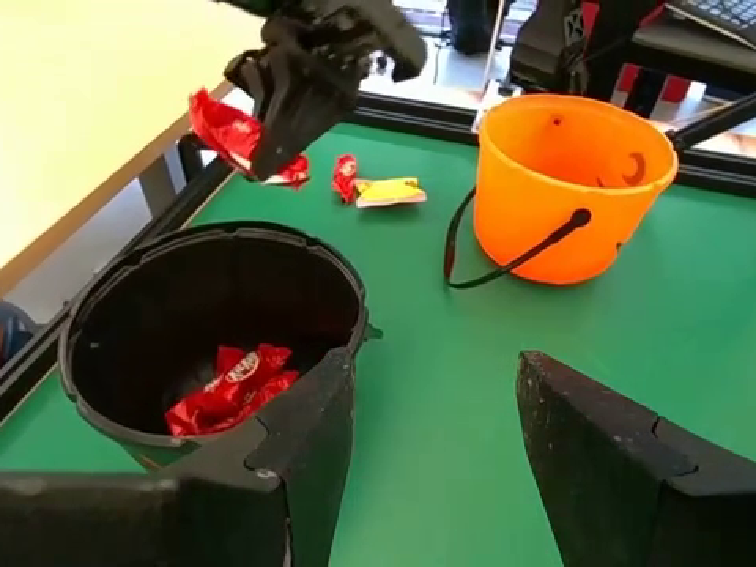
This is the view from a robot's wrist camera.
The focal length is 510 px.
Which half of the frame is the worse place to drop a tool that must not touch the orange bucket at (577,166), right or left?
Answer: right
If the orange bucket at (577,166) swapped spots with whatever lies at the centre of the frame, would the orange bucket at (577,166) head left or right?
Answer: left
